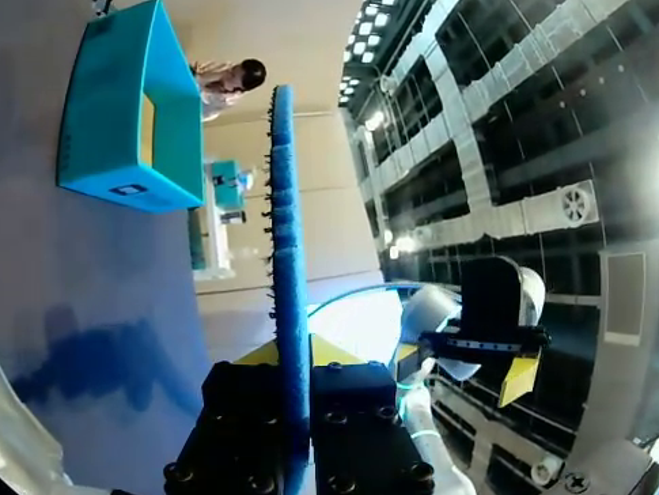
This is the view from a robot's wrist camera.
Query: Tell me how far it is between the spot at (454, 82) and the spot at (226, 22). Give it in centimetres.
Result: roughly 415.4 cm
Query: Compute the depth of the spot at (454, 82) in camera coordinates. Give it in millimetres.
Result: roughly 4133 mm
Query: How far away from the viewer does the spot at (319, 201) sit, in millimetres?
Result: roughly 2468 mm
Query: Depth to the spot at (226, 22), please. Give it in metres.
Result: roughly 1.542 m
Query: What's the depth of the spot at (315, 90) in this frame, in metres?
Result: roughly 2.579 m
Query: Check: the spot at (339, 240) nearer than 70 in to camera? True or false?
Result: false
